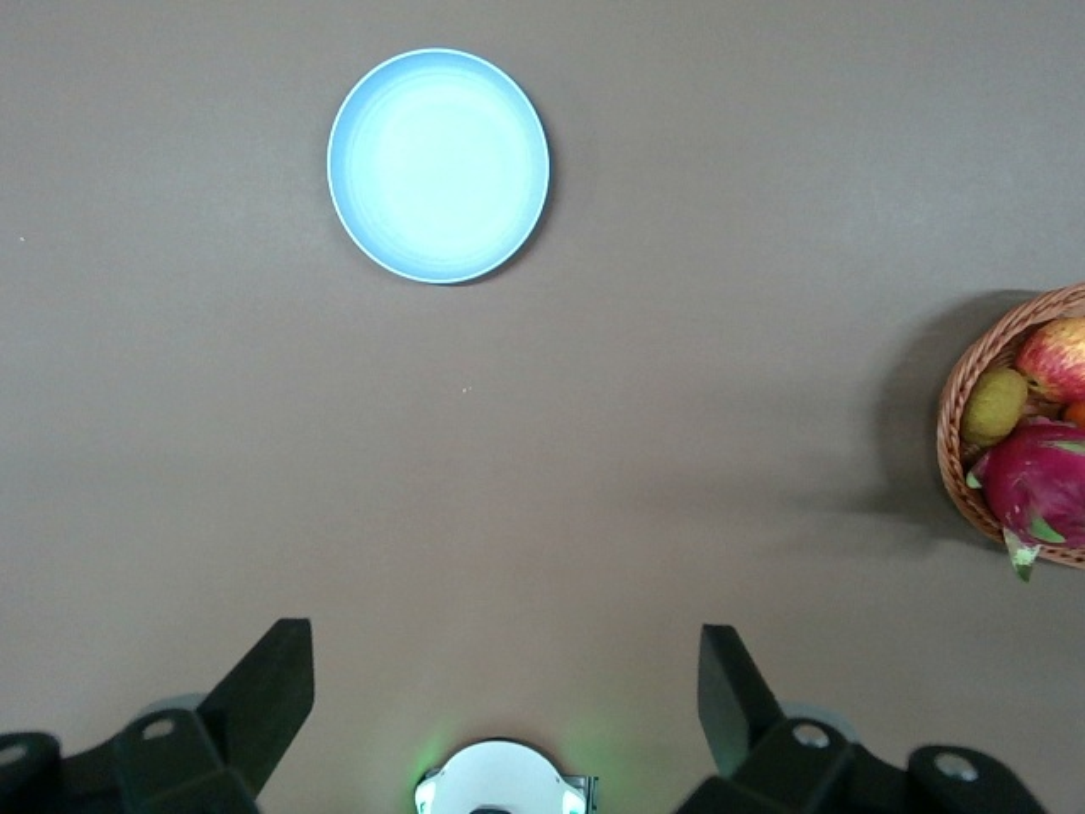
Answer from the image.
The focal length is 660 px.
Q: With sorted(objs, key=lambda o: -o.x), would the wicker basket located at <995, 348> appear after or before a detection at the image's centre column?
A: before
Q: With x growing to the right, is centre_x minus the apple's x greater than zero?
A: no
